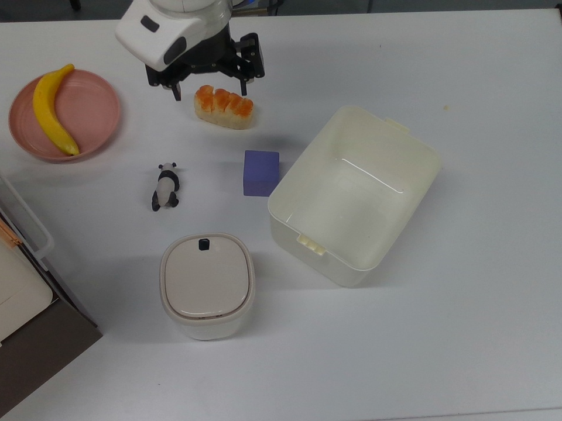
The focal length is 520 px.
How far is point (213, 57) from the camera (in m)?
0.609
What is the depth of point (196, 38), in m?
0.552
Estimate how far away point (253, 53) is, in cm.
64.2
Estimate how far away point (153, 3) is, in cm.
52.6
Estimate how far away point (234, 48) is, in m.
0.642
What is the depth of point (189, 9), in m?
0.517
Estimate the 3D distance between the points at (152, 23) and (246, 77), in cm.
18.2
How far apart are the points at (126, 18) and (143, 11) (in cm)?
2.0
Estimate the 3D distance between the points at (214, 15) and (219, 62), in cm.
11.3
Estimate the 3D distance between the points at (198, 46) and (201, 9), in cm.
6.5
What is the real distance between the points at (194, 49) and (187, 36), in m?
0.049
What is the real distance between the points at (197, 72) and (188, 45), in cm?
12.0
